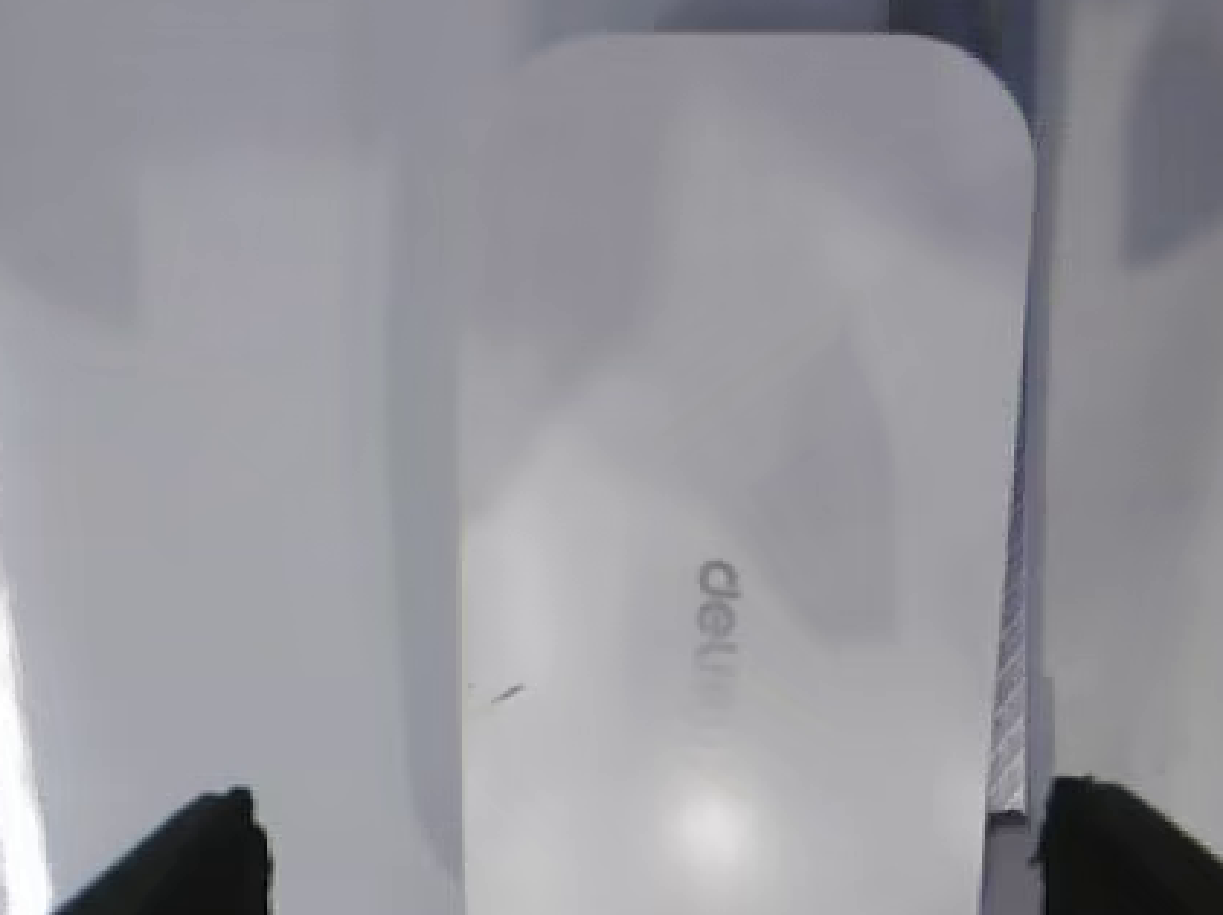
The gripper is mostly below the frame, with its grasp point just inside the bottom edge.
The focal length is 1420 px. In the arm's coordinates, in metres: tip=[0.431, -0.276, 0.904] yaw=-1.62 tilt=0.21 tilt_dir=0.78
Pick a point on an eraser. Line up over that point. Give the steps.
Eraser: at (727, 576)
Where the gripper would land: (696, 701)
Error right in the image ≈ 0.003 m
Error up in the image ≈ 0.015 m
Image right, in the arm's axes = (cos(yaw), sin(yaw)) = (cos(-1.62), sin(-1.62)) = (-0.049, -0.999)
Image up, in the arm's axes = (-sin(yaw), cos(yaw)) = (0.999, -0.049)
Move = error right × image right + error up × image up = 0.003 × (-0.049, -0.999) + 0.015 × (0.999, -0.049) = (0.015, -0.004) m
Target = tip + move = (0.431, -0.276) + (0.015, -0.004) = (0.446, -0.280) m
Length of the move = √(0.015² + (-0.004)²) = 0.016 m
Already lined up (within 0.02 m)? 0.016 < 0.02, so yes
